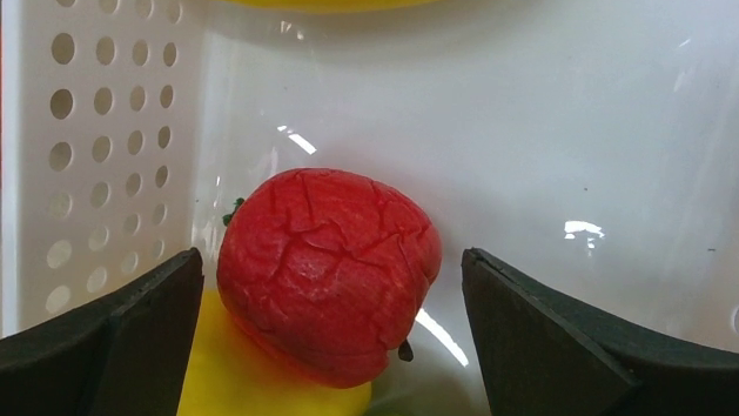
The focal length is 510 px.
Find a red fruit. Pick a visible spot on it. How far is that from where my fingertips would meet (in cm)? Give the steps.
Where the fingertips would meet: pixel (332, 268), depth ≈ 14.8 cm
Red fruit: pixel (330, 253), depth ≈ 13.8 cm
Forward = object depth - fingertip depth = 13.8 - 14.8 = -1.0 cm
Right of the fingertips ≈ 0.0 cm
Down from the fingertips ≈ -0.6 cm
Total distance = √(forward² + right² + down²) = √((-1.0)² + 0.0² + (-0.6)²) = 1.2 cm
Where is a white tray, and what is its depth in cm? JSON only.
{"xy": [583, 105], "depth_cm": 16.6}
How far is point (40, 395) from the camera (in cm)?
7.0
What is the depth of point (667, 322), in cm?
17.1
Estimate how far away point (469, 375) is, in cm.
19.3
